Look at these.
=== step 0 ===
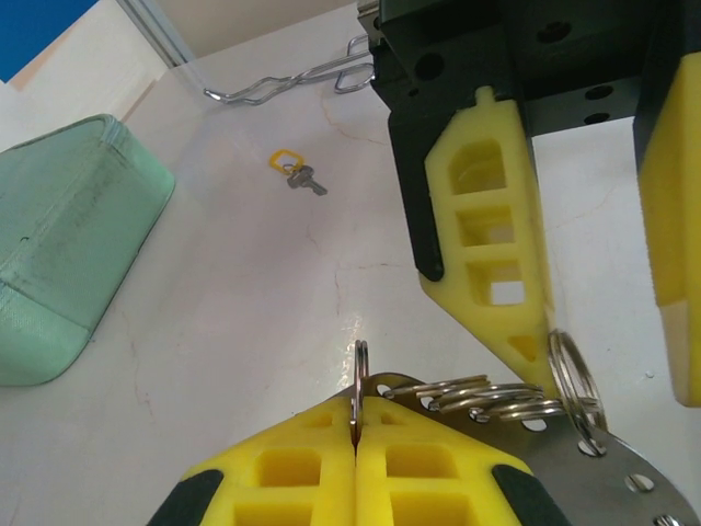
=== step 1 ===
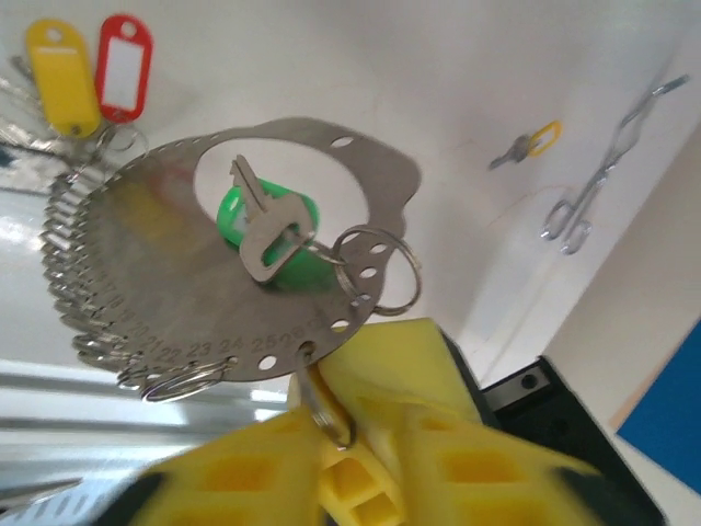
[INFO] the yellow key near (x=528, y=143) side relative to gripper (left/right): Right.
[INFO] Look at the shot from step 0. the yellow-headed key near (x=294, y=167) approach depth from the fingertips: 13 inches.
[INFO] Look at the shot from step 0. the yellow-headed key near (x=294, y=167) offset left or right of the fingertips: Left by 2 inches.
